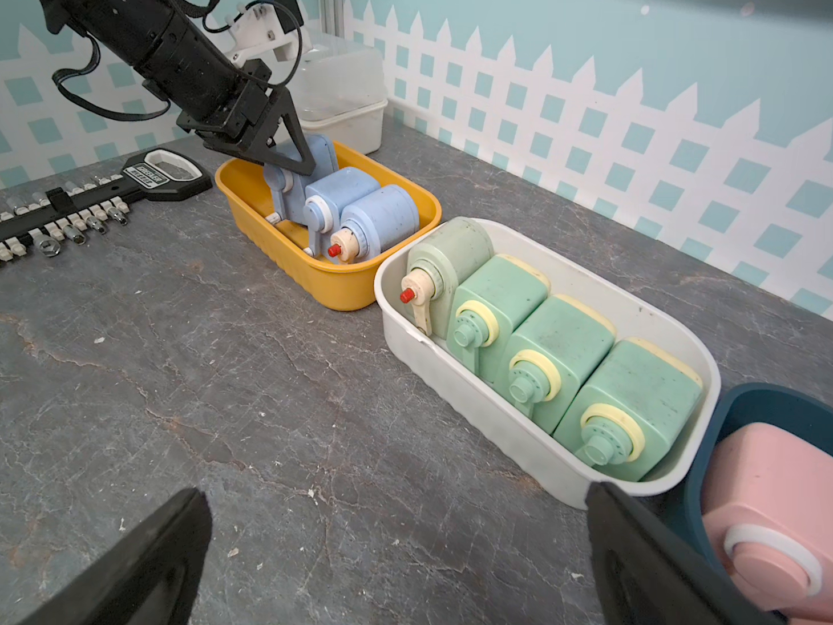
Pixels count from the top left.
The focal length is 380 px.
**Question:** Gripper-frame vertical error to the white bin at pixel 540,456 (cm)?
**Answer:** down: 10.6

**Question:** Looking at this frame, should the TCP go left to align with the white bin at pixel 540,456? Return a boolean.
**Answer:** False

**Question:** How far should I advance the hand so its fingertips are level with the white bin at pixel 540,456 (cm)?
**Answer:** 11.7

